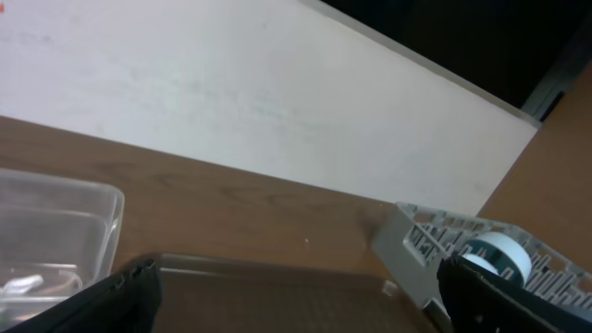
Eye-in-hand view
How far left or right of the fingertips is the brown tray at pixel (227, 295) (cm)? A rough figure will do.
8 cm to the left
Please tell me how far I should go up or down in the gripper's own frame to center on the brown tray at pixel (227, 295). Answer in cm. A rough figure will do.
22 cm down
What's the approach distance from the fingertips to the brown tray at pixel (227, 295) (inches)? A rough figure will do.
7 in
